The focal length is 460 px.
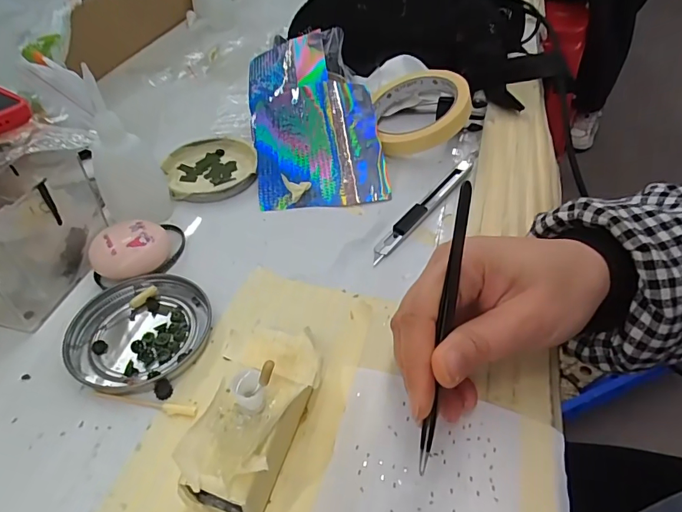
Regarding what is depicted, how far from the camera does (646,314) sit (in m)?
0.234

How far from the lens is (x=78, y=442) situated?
225mm

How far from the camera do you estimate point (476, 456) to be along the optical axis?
21.6cm

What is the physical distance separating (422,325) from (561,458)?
95 mm

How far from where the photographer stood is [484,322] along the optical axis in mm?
208

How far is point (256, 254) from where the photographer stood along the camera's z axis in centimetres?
31.8

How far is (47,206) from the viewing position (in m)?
0.266

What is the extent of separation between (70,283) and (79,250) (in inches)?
0.87

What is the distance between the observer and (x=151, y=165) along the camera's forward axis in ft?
1.059

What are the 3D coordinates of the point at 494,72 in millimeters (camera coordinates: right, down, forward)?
(153, -182, 455)

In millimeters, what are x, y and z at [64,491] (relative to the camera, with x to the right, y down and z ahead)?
(-127, 108, 209)

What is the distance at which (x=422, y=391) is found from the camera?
0.655ft

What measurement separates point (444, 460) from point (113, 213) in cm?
27.4

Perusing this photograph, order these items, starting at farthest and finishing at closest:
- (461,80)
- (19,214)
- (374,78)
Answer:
(374,78)
(461,80)
(19,214)

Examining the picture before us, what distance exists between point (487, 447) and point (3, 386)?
25.5cm

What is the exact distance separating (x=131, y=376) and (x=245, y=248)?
11.2cm

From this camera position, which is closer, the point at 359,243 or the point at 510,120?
the point at 359,243

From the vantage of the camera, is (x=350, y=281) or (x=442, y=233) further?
(x=442, y=233)

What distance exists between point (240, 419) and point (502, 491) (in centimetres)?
12.1

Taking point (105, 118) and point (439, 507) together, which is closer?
point (439, 507)

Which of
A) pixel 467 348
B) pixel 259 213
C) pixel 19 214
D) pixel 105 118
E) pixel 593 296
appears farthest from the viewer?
pixel 259 213

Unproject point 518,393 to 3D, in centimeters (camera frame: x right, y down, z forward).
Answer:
(9.3, 7.2, 24.0)

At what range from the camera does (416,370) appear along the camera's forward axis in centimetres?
20.0
